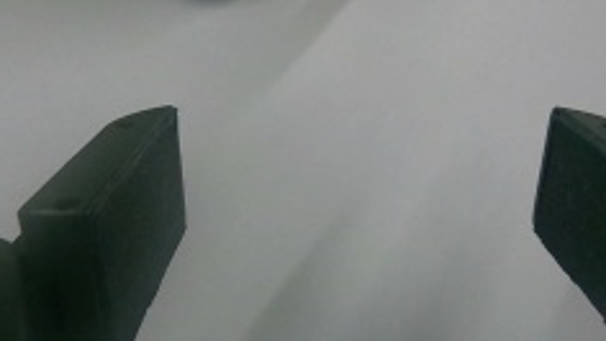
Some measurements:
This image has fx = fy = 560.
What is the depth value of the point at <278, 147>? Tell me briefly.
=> The point at <278, 147> has a depth from the camera of 15.6 centimeters.
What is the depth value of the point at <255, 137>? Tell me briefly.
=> The point at <255, 137> has a depth from the camera of 15.8 centimeters.
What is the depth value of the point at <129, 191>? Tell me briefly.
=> The point at <129, 191> has a depth from the camera of 8.3 centimeters.
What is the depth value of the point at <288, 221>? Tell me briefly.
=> The point at <288, 221> has a depth from the camera of 14.3 centimeters.
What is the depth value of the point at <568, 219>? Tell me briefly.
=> The point at <568, 219> has a depth from the camera of 9.2 centimeters.
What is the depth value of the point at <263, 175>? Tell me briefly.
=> The point at <263, 175> has a depth from the camera of 15.1 centimeters.
